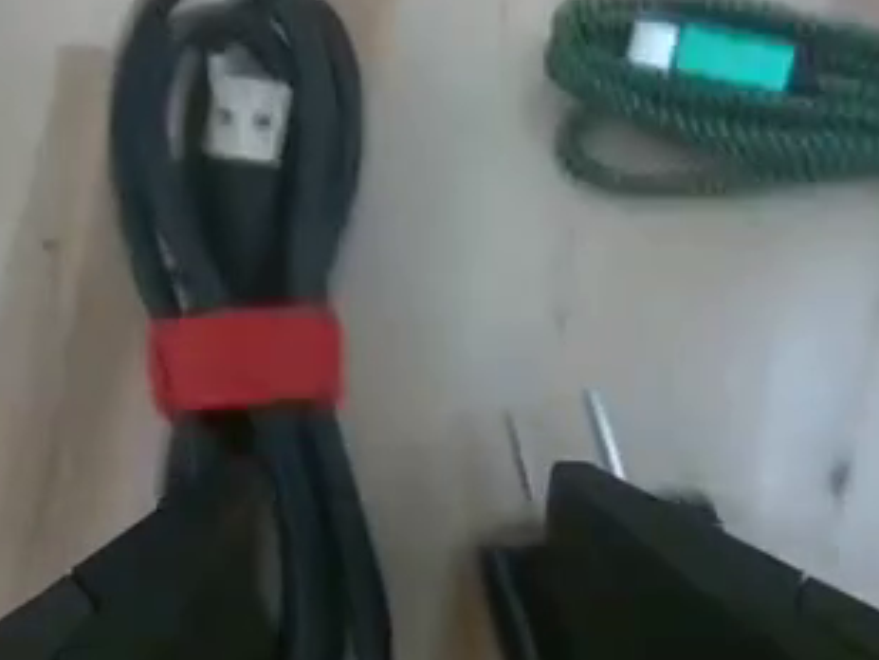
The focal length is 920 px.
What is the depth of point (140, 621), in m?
0.066
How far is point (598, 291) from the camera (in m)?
0.151
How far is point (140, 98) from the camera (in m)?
0.145
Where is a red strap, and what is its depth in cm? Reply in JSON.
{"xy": [248, 357], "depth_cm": 12.9}
